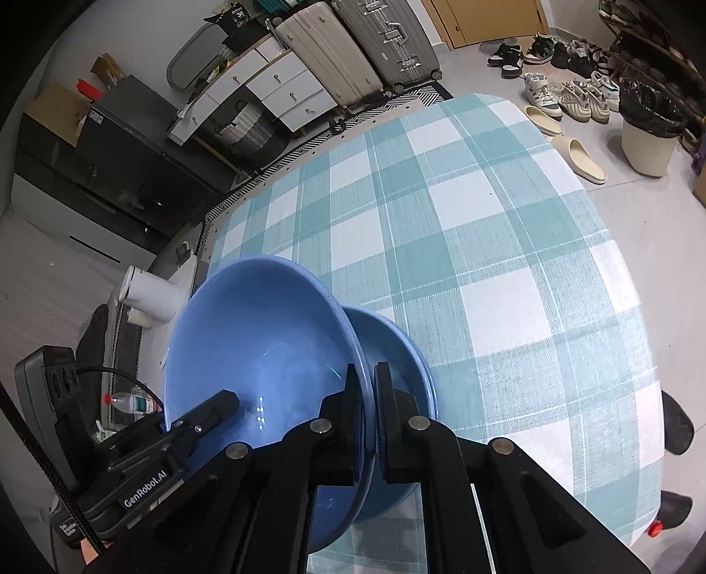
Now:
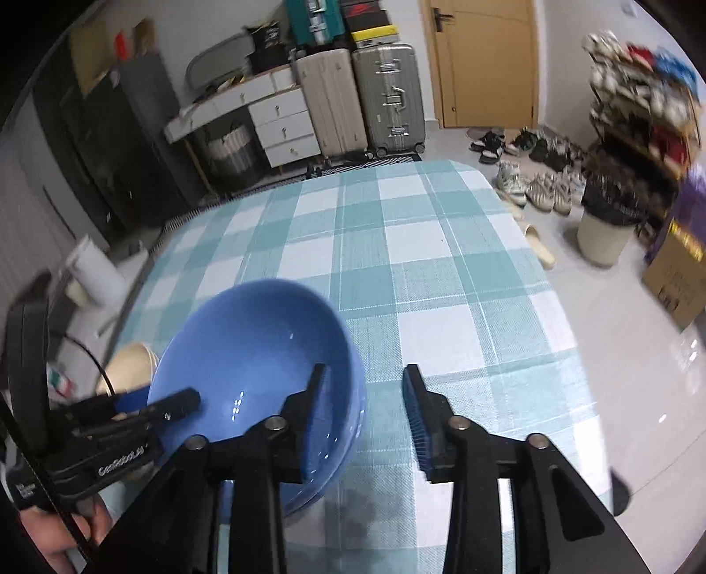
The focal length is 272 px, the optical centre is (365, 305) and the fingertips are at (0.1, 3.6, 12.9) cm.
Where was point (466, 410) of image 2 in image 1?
[534, 384]
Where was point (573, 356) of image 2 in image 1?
[637, 316]
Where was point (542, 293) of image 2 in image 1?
[602, 244]
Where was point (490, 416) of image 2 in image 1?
[558, 387]
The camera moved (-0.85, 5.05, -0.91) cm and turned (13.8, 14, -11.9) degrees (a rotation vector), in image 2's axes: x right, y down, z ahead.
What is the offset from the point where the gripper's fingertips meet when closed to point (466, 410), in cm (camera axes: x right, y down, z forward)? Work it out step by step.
Same point in image 1: (534, 384)
Lens distortion: too large to triangulate
Depth: about 20.8 cm
Right of the camera: about 8.6 cm
Down from the camera: about 8.9 cm
From the fingertips = (right, down, depth) - fingertips = (8.6, 8.9, 20.8) - (0.1, 3.6, 12.9) = (8.5, 5.3, 7.9) cm
Would the fingertips close on that exact spot? no
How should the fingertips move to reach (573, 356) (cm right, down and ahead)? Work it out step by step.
Same point in image 1: (637, 316)
Lens distortion: too large to triangulate
Depth: about 20.8 cm
Right of the camera: about 20.8 cm
Down from the camera: about 5.1 cm
From the fingertips = (right, down, depth) - fingertips = (20.8, 5.1, 20.8) - (0.1, 3.6, 12.9) = (20.7, 1.5, 7.9) cm
Would the fingertips close on that exact spot? no
